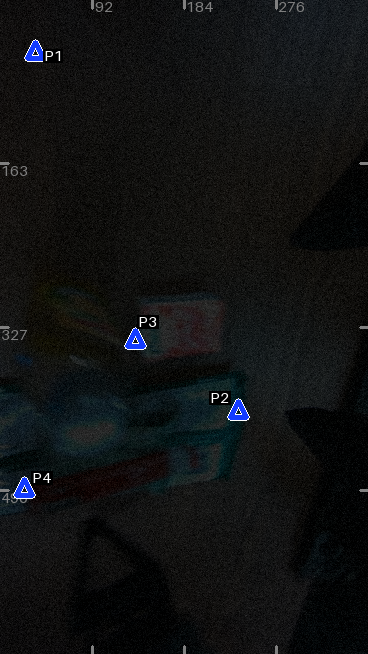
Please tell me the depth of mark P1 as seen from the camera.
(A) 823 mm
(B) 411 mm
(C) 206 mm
C
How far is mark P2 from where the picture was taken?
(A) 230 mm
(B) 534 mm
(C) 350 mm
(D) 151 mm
C
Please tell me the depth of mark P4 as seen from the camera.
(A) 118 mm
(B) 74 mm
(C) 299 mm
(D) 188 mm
C
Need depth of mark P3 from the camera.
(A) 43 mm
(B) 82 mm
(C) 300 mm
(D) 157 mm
C
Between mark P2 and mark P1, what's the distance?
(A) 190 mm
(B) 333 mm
B
